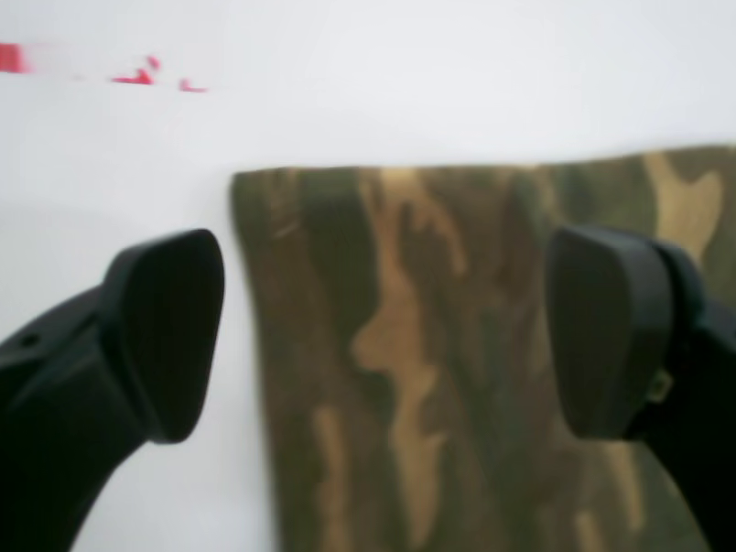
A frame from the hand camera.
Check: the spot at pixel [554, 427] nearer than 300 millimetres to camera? yes
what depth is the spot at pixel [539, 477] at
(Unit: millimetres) 131
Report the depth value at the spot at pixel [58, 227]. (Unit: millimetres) 140
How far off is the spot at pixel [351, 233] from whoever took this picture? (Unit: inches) 5.2
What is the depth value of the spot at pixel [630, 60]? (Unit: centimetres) 13.2
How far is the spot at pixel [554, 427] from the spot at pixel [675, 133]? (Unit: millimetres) 87
